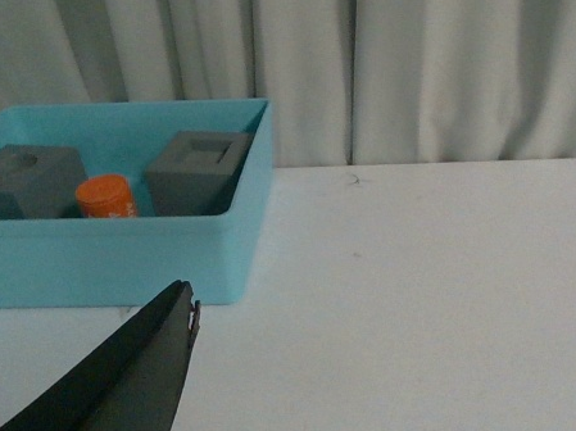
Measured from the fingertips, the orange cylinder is 42.1 centimeters away.
